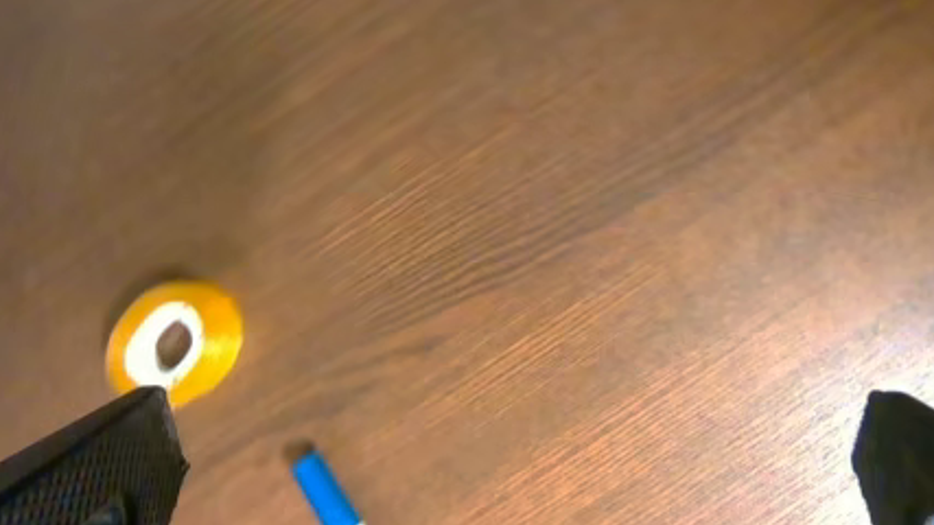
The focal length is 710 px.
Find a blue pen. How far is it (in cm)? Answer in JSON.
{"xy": [342, 523], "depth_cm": 31.2}
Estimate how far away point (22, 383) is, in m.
0.339
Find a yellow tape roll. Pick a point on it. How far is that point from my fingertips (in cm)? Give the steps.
Where the fingertips would meet: pixel (521, 424), depth: about 9.5 cm
Yellow tape roll: pixel (187, 305), depth: about 32.0 cm
Ahead = object depth - fingertip depth = 32.0 - 9.5 = 22.5 cm
Right of the fingertips: about -15.2 cm
Down from the fingertips: about 2.9 cm
Total distance = sqrt(ahead^2 + right^2 + down^2) = sqrt(22.5^2 + (-15.2)^2 + 2.9^2) = 27.3 cm
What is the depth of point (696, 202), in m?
0.328
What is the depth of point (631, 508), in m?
0.316
